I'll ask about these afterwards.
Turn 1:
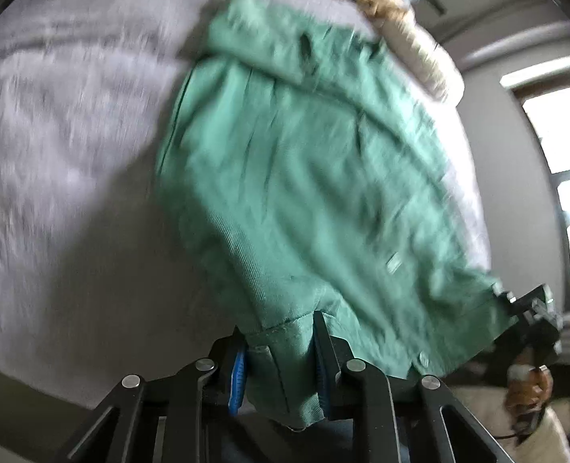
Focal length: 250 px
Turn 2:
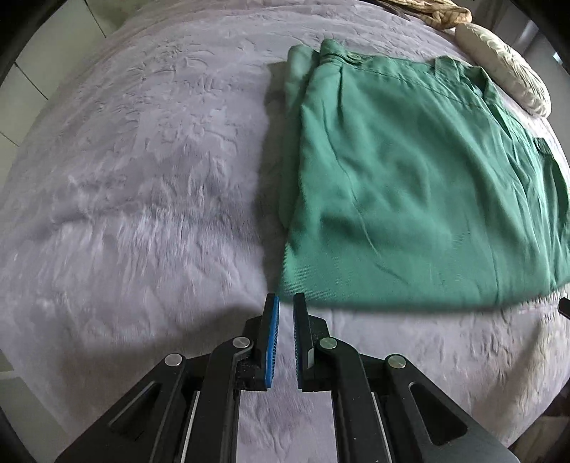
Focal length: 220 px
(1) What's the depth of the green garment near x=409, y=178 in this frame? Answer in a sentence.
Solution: The green garment near x=409, y=178 is at a depth of 15.8 centimetres.
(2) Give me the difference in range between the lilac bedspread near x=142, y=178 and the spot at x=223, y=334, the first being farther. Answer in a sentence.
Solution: The front-to-back separation from the spot at x=223, y=334 back to the lilac bedspread near x=142, y=178 is 2.6 centimetres.
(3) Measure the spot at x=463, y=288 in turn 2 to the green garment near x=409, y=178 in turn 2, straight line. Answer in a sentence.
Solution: The green garment near x=409, y=178 in turn 2 lies at a distance from the spot at x=463, y=288 in turn 2 of about 10.6 centimetres.
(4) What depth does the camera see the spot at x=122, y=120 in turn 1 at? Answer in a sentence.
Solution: Measured from the camera, the spot at x=122, y=120 in turn 1 is 15.1 centimetres away.
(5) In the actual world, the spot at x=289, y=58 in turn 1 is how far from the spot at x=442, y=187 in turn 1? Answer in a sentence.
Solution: In the real scene, the spot at x=289, y=58 in turn 1 and the spot at x=442, y=187 in turn 1 are separated by 38.0 centimetres, point to point.
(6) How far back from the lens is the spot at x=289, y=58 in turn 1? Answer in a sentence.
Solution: The camera's distance to the spot at x=289, y=58 in turn 1 comes out to 26.3 centimetres.
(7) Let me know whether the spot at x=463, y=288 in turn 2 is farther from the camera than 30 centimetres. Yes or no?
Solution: no
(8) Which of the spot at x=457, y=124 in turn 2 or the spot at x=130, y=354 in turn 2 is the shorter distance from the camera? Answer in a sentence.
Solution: Between the spot at x=457, y=124 in turn 2 and the spot at x=130, y=354 in turn 2, the one more in the foreground is the spot at x=130, y=354 in turn 2.
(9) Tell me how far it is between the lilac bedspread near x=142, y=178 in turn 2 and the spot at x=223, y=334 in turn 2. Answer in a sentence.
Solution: The 3D distance between the lilac bedspread near x=142, y=178 in turn 2 and the spot at x=223, y=334 in turn 2 comes to 15.0 centimetres.
